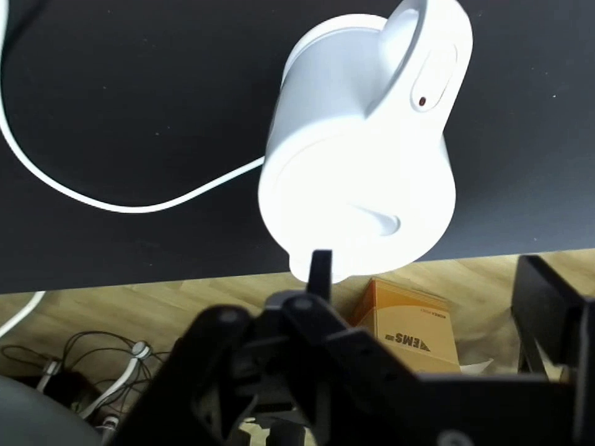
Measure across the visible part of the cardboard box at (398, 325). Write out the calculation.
True span ≈ 39.2 cm
Edges: (353, 311), (454, 343)
Span in the image = sqrt((454 - 353)^2 + (343 - 311)^2) = 106 px
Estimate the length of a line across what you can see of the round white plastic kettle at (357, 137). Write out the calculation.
True span ≈ 10.8 cm
Edges: (271, 128), (445, 147)
Span in the image = sqrt((445 - 271)^2 + (147 - 128)^2) = 175 px
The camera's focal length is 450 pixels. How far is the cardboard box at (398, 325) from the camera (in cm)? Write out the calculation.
Distance from the camera = focal length * true span / span in the image = 450 * 39.2 / 106 = 166.4 cm
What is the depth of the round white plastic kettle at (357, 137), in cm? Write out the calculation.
Distance from the camera = focal length * true span / span in the image = 450 * 10.8 / 175 = 27.8 cm
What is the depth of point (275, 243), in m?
0.557
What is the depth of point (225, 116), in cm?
44.5
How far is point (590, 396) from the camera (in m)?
0.080
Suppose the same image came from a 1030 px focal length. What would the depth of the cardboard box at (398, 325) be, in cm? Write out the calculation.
Distance from the camera = focal length * true span / span in the image = 1030 * 39.2 / 106 = 380.9 cm
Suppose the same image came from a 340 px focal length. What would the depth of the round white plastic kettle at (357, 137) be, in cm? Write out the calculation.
Distance from the camera = focal length * true span / span in the image = 340 * 10.8 / 175 = 21.0 cm
